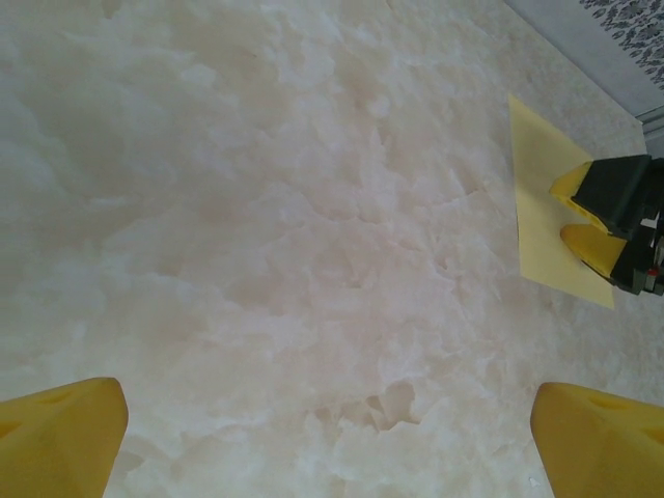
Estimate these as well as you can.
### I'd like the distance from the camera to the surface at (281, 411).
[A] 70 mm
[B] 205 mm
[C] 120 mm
[B]

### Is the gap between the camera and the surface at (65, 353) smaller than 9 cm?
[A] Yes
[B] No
[B]

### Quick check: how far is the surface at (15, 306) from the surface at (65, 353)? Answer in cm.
2.5 cm.

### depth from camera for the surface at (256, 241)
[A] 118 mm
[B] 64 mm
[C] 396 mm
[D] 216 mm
[D]

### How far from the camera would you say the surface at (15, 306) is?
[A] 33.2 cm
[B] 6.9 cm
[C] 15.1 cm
[C]

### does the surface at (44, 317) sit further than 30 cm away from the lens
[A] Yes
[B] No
[B]

